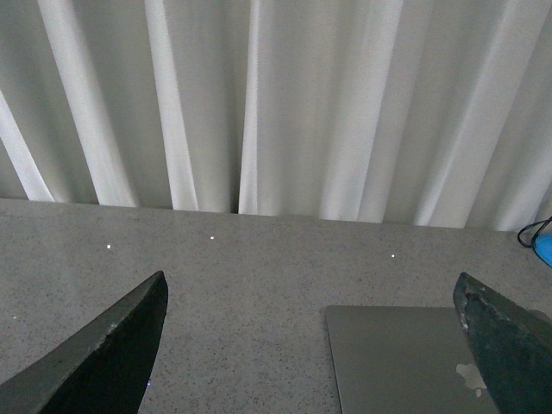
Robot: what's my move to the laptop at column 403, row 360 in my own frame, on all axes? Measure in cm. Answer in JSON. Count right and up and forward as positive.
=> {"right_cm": 14.2, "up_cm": -28.3, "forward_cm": 18.4}
